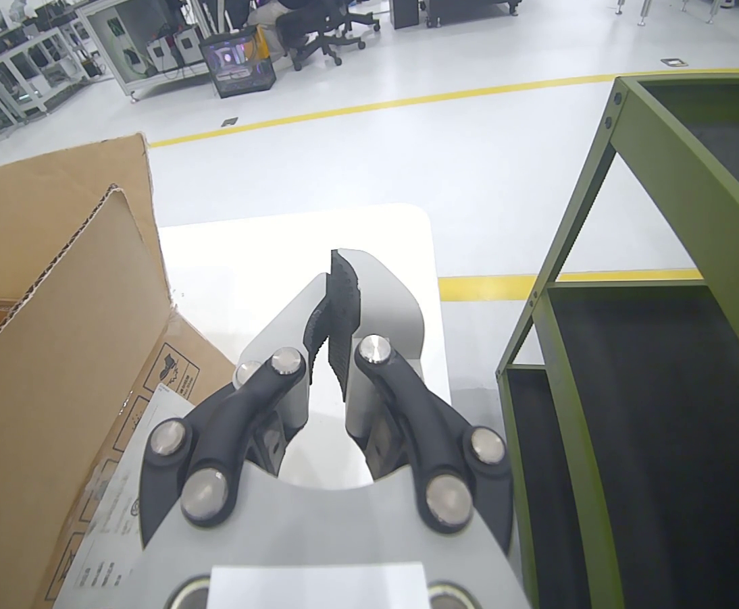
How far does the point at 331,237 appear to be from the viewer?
0.467 m

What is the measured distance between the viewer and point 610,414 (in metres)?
0.473

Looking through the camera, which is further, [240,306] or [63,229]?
[240,306]

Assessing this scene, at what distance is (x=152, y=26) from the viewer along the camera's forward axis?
2.643m

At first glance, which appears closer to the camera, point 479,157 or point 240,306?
point 240,306

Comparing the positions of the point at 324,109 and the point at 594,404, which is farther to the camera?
the point at 324,109

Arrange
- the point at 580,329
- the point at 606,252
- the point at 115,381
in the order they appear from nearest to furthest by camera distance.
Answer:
the point at 115,381, the point at 580,329, the point at 606,252

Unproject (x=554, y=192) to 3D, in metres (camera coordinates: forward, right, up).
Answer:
(1.341, 0.745, 0.449)

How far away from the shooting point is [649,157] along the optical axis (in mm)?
278

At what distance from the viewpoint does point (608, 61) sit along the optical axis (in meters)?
1.926

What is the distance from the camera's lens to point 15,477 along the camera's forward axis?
10.9 centimetres

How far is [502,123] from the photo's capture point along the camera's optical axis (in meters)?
1.676

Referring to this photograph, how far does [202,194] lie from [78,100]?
3.520 metres

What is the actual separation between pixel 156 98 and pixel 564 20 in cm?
367.1

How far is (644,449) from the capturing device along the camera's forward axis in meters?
0.447

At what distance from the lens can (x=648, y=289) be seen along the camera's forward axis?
0.534m

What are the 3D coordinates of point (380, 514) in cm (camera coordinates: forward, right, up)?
(6.0, 0.1, -3.8)

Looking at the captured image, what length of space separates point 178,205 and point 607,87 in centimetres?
250.5

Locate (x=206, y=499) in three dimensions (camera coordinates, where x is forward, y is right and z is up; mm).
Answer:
(57, -30, -35)

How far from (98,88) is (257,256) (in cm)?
502.4

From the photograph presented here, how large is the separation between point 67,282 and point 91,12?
420.6 cm

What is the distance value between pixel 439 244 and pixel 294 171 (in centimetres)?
94.4

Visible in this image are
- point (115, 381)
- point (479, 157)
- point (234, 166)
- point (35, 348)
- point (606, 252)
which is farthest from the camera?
point (234, 166)
